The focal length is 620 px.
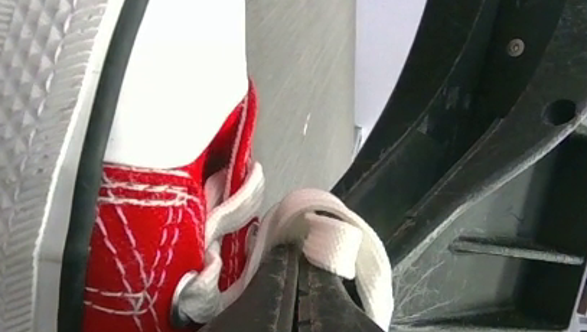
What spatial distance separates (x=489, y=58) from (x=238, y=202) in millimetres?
109

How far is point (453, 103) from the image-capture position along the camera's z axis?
0.191m

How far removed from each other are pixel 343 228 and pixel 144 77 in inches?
2.41

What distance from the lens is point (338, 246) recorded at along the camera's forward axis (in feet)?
0.430

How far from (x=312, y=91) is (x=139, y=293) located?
1.210 feet

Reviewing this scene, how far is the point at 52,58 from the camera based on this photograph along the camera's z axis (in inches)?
3.19

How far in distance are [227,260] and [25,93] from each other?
6.3 cm

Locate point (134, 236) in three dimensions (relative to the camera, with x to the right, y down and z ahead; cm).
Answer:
(-2.3, 1.0, 9.2)

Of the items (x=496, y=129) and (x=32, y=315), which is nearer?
(x=32, y=315)

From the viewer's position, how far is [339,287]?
114 mm

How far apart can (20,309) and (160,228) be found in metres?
0.023

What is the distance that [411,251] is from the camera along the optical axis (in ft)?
0.467

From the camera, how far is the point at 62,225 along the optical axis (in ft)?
0.282

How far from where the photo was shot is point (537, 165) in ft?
0.557

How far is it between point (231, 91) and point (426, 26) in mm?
101

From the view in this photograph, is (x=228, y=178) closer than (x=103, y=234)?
No

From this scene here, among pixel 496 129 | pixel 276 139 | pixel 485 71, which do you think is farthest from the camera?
pixel 276 139

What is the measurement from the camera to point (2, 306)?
8.9 centimetres

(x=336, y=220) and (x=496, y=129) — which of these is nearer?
(x=336, y=220)

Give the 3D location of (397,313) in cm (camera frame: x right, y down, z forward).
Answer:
(2.4, 3.4, 14.3)

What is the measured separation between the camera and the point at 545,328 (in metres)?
0.167

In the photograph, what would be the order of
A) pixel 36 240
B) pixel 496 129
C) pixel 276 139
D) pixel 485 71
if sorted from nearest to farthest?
pixel 36 240 < pixel 496 129 < pixel 485 71 < pixel 276 139

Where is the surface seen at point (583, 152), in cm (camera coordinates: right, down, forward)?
(8.1, -0.4, 17.1)
